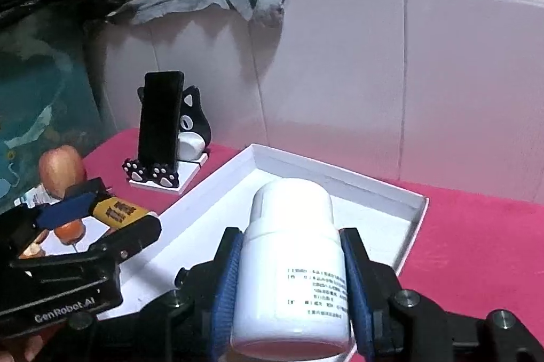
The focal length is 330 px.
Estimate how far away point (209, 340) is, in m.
0.065
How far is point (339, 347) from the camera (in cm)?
8.1
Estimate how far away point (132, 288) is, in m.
0.310
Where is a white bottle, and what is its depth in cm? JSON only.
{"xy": [291, 264], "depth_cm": 9.1}
